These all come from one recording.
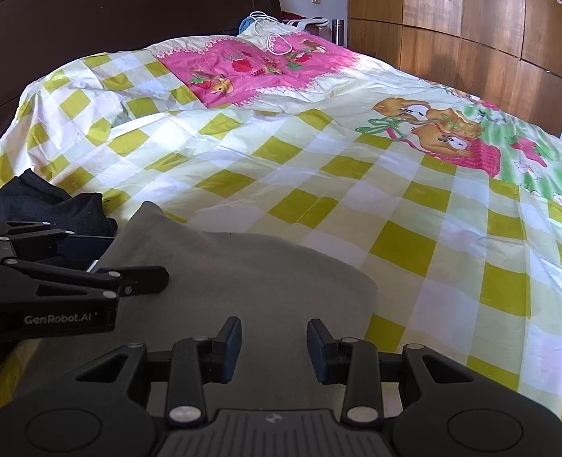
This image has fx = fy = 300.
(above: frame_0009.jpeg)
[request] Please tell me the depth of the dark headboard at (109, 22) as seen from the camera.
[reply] 0.639 m
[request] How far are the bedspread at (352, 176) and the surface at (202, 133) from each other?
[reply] 0.247 m
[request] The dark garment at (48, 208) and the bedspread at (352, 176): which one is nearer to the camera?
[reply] the dark garment
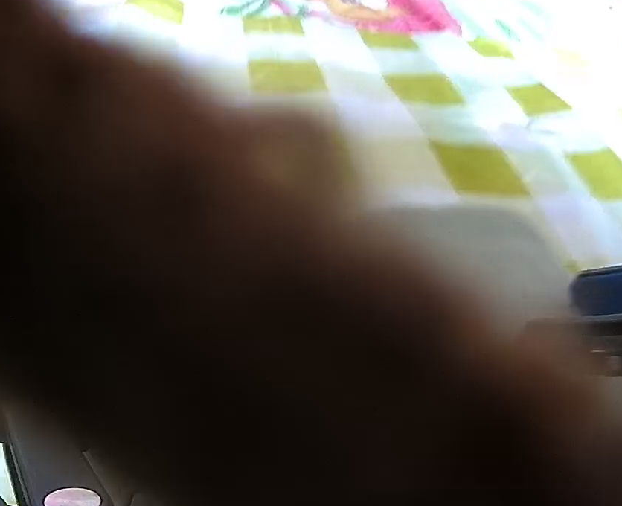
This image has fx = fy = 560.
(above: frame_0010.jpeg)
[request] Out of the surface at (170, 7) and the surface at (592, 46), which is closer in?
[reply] the surface at (170, 7)
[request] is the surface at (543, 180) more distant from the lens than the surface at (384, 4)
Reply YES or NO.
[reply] NO
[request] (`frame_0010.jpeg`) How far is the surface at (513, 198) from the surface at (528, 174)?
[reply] 0.035 m
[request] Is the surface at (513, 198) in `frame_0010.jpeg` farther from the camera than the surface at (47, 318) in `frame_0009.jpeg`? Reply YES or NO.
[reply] YES
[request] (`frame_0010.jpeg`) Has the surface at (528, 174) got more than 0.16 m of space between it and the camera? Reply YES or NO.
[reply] YES
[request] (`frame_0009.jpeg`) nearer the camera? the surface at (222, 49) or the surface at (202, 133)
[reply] the surface at (202, 133)
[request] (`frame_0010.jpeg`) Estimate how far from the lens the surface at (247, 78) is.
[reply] 0.375 m
